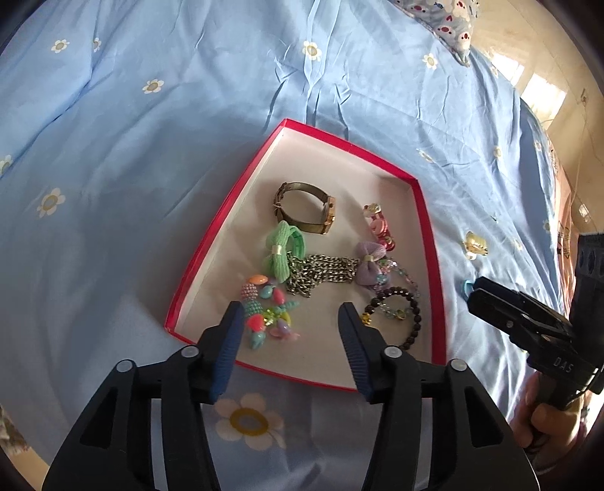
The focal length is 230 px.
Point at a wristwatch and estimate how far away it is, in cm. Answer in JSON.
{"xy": [328, 200], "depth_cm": 21.9}
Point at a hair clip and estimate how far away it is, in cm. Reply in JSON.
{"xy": [378, 224], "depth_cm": 23.5}
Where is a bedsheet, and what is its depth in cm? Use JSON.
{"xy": [137, 110], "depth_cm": 28.0}
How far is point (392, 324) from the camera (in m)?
0.184
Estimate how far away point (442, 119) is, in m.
0.425
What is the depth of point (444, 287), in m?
0.223
